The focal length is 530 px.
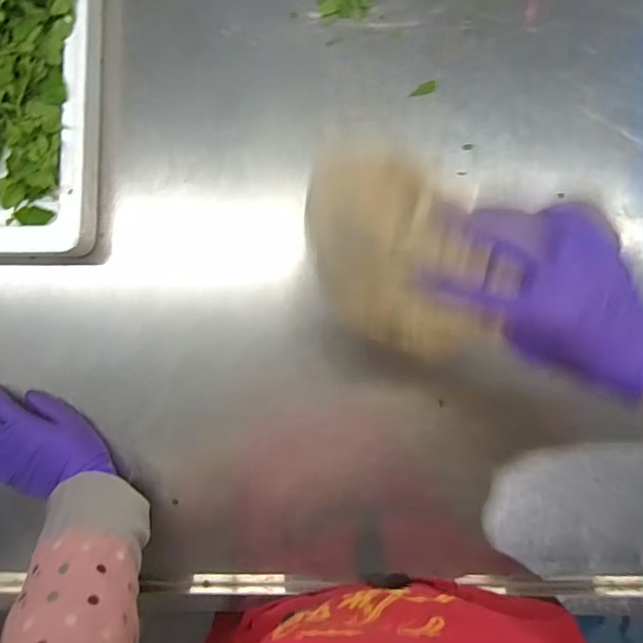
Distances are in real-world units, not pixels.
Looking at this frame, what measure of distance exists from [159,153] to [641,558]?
2.113ft

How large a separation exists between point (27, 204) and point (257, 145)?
25.5 cm

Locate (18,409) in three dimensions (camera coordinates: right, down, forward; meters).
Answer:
(-0.319, 0.092, 0.521)

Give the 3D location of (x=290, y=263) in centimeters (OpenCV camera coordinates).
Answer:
(-3.7, -6.2, 56.3)

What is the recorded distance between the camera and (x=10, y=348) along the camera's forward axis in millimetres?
556

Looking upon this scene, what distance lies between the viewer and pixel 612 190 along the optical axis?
0.59 metres

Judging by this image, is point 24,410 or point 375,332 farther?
point 24,410

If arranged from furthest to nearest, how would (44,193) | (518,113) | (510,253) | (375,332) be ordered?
(518,113), (44,193), (375,332), (510,253)

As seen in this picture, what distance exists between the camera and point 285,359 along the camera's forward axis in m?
0.58

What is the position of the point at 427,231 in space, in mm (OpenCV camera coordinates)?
(67, -61, 365)

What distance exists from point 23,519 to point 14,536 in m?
0.02

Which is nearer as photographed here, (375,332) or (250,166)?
(375,332)

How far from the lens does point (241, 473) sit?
1.891 ft

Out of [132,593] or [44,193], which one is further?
[44,193]

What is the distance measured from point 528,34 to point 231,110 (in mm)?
319

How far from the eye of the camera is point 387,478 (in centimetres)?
57.9

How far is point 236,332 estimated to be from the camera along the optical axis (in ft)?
1.88

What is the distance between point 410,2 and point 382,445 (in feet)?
1.54

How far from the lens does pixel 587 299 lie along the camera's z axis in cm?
35.5

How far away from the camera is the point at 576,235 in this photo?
35.6cm

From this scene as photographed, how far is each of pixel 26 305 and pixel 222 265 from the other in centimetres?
22.6

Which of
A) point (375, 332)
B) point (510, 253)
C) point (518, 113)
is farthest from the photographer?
point (518, 113)

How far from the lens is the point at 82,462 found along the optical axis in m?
0.53
